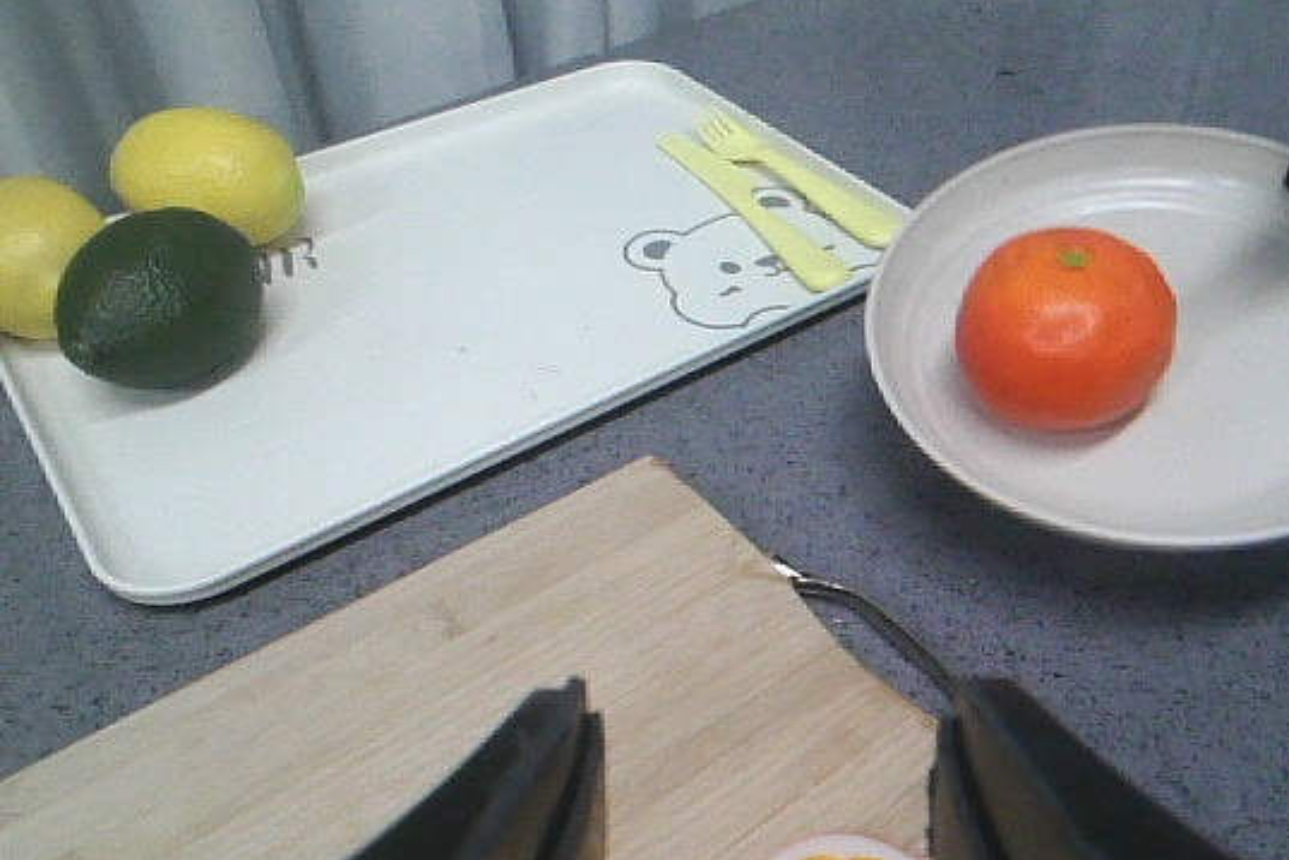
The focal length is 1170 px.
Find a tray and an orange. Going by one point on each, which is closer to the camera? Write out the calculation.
Tray: pixel (481, 299), depth ≈ 53.6 cm
Orange: pixel (1064, 327), depth ≈ 39.6 cm
Compare the depths: 39.6 < 53.6
Answer: orange
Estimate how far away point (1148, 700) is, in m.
0.375
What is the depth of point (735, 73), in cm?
71.6
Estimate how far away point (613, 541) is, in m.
0.406
